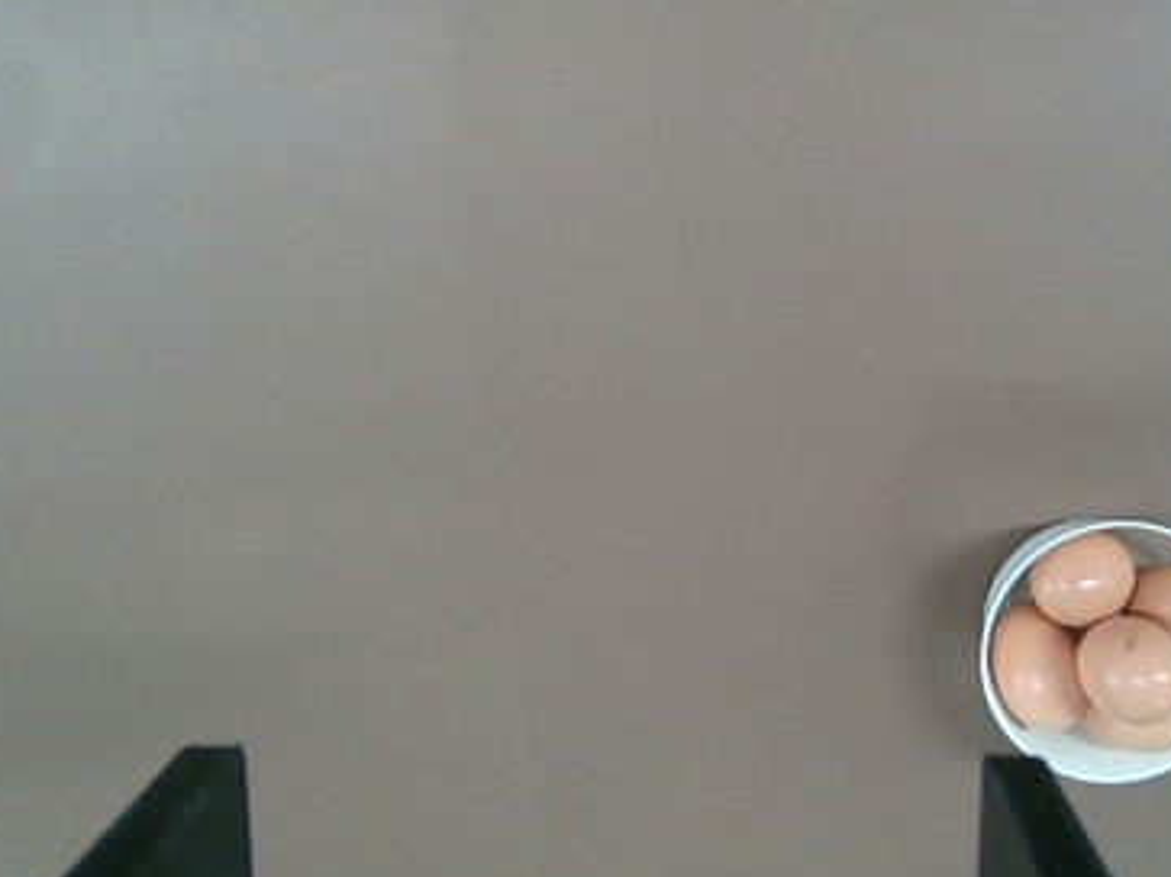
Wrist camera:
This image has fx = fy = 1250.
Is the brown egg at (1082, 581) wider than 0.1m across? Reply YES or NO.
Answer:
NO.
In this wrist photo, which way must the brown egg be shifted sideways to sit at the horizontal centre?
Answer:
Left.
